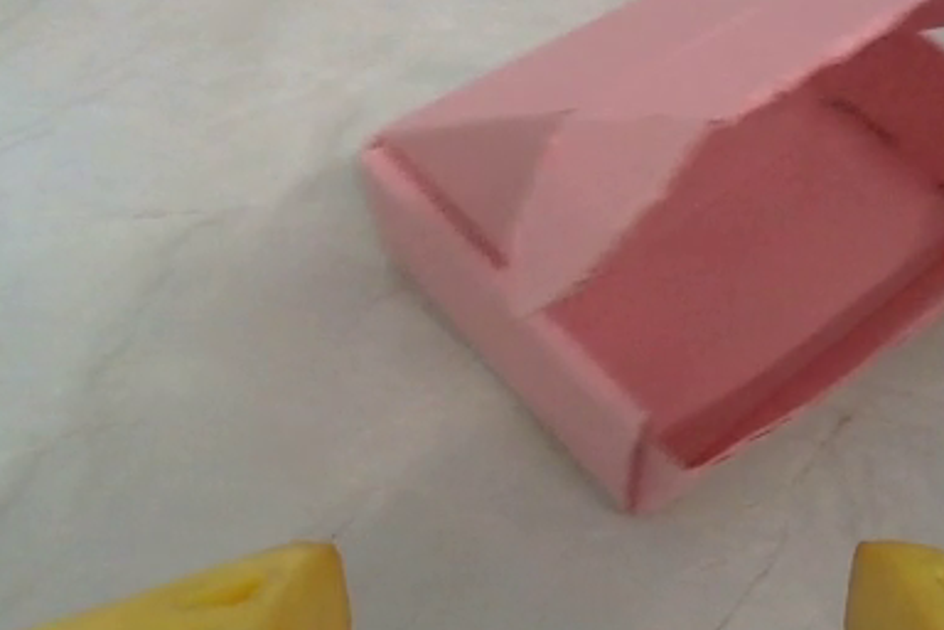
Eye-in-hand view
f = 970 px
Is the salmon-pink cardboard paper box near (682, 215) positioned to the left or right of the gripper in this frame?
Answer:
To center on the salmon-pink cardboard paper box near (682, 215), the arm must translate right.
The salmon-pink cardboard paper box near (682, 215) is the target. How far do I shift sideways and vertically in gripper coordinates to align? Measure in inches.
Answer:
The sideways and vertical offset from the gripper's axis to the salmon-pink cardboard paper box near (682, 215) is 1.1 inches right and 1.9 inches down.
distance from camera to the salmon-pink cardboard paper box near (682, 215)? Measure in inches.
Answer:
Relative to the camera, the salmon-pink cardboard paper box near (682, 215) sits at a depth of 11.2 inches.
